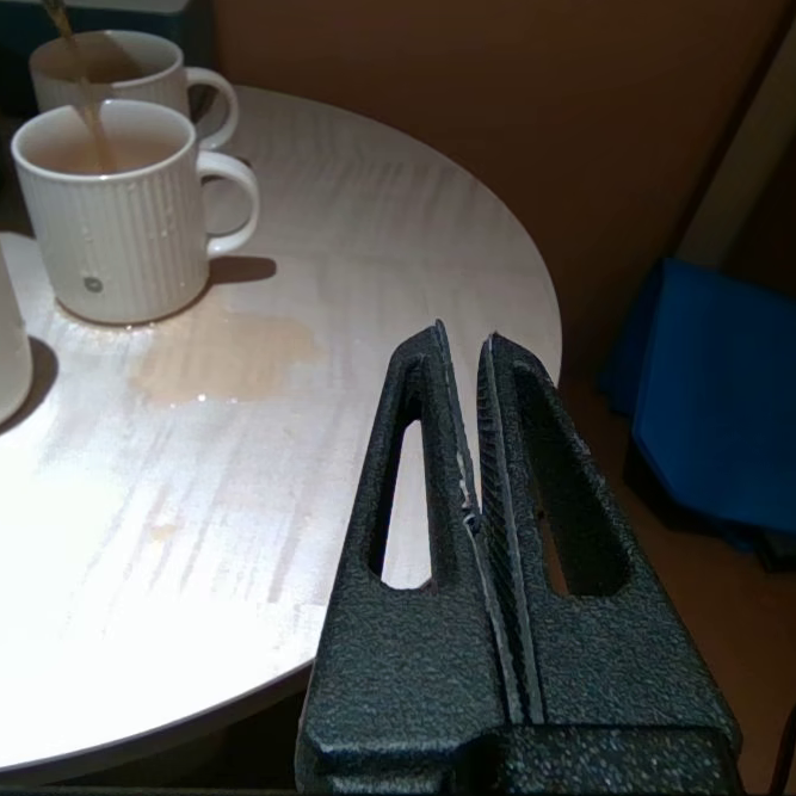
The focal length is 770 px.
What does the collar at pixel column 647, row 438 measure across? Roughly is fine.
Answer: Can't see any collar.
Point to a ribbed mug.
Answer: column 123, row 221
